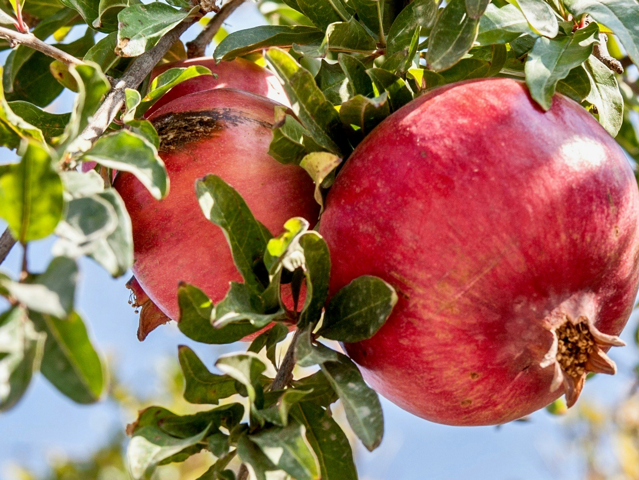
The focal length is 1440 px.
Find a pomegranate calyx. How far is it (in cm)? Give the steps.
Pixel: (581, 353)
Edges: (571, 405), (587, 319)
Apparent span = √((587 - 571)² + (405 - 319)²) = 87 px
True span ≈ 2.4 cm
Depth = focal length × true span / apparent span = 1440 × 2.4 / 87 = 39.7 cm
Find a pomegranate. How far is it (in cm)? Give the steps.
Pixel: (487, 251)
Edges: (487, 81), (490, 421)
Apparent span = √((490 - 487)² + (421 - 81)²) = 340 px
True span ≈ 9.0 cm
Depth = focal length × true span / apparent span = 1440 × 9.0 / 340 = 38.1 cm
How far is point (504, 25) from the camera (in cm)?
37.8
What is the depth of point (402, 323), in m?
0.38
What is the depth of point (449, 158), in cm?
37.4
